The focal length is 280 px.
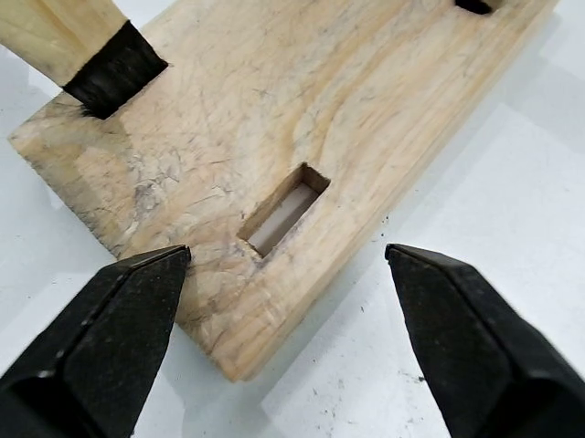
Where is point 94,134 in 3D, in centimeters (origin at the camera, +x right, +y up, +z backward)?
(-8.2, 4.3, -11.7)

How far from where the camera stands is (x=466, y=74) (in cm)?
11.6

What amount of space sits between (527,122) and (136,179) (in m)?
0.187

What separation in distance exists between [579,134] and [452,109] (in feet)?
0.280

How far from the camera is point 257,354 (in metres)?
0.090

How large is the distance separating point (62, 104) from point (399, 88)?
14.7 centimetres

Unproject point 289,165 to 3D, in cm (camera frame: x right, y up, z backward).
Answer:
(0.0, 2.7, -10.8)

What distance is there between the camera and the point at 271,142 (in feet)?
0.365

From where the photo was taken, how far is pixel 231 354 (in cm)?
9.0

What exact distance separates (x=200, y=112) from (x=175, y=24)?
0.177ft

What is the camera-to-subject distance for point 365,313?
0.115 metres

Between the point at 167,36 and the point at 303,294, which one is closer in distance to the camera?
the point at 303,294

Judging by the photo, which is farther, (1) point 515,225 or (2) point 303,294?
(1) point 515,225

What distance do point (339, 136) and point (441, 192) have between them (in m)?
0.060

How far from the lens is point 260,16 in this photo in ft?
0.426

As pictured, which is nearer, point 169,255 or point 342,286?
point 169,255

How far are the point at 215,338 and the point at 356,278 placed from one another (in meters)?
0.062

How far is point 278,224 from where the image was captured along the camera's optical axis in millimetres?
109

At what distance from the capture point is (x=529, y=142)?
137mm

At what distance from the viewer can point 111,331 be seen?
60mm

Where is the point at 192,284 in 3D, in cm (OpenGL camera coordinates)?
(-3.4, -1.7, -9.8)
